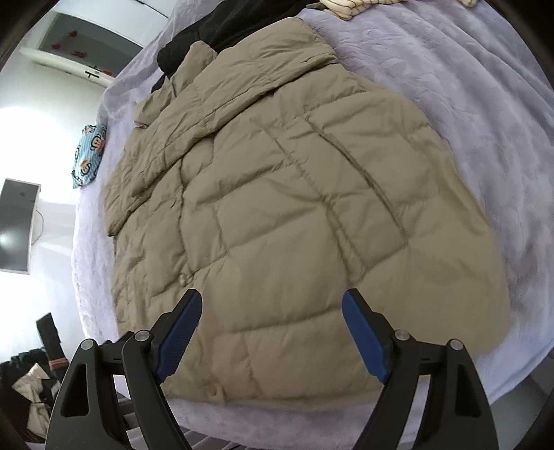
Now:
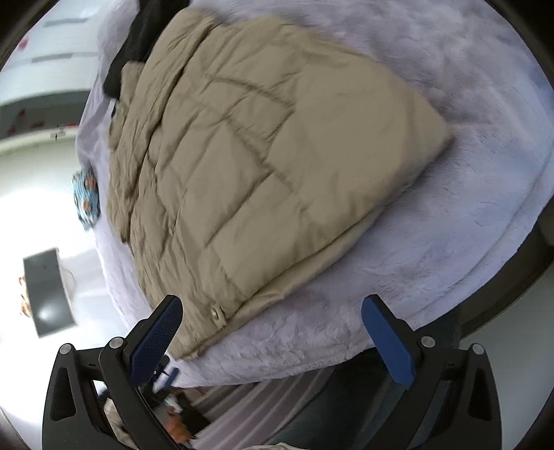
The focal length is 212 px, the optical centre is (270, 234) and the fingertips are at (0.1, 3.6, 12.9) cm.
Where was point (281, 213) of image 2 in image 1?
[347, 352]
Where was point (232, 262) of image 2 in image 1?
[266, 367]
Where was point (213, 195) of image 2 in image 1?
[270, 290]
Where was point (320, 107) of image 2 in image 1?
[435, 261]
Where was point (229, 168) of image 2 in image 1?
[308, 274]
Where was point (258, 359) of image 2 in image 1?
[239, 432]
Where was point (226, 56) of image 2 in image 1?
[343, 114]
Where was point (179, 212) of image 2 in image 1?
[206, 271]
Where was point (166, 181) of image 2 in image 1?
[199, 220]
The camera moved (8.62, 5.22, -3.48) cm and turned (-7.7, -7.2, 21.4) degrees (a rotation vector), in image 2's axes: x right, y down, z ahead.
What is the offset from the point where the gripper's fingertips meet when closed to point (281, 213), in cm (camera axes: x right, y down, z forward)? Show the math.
Same point in image 1: (347, 352)
Lens distortion: too large to triangulate
Depth ≈ 15.5 cm
Right of the camera = (x - centre x) × depth / focal length = (281 - 270) × 15.5 / 212 = 0.8 cm
Down from the camera = (y - centre y) × depth / focal length = (213 - 234) × 15.5 / 212 = -1.5 cm
From the fingertips = (right, down, depth) - fingertips = (0.8, -1.5, 15.5) - (0.1, 3.6, 12.9) = (0.7, -5.1, 2.6) cm
Is that point where the fingertips would close? no
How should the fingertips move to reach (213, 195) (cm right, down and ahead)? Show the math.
Same point in image 1: (270, 290)
Lens distortion: small
With the camera's turn undone = (270, 290) rotated by (7.7, 7.2, -21.4) degrees = (311, 253)
Disparity in x = 311 - 213 = 98 px
Pixels from centre = 311 - 270 = 41 px
Depth = (focal length × move right - pixels from centre × move ahead) / disparity = (212 × 8.62 - 41 × (-3.48)) / 98 = (1827.44 - (-142.68)) / 98 = 1970.12 / 98 = 20.1 cm
Right of the camera ≈ -5.7 cm
Down from the camera ≈ -3.9 cm
From the fingertips = (right, down, depth) - fingertips = (-5.7, -3.9, 20.1) - (0.1, 3.6, 12.9) = (-5.8, -7.5, 7.2) cm
Is that point where the fingertips would close? no
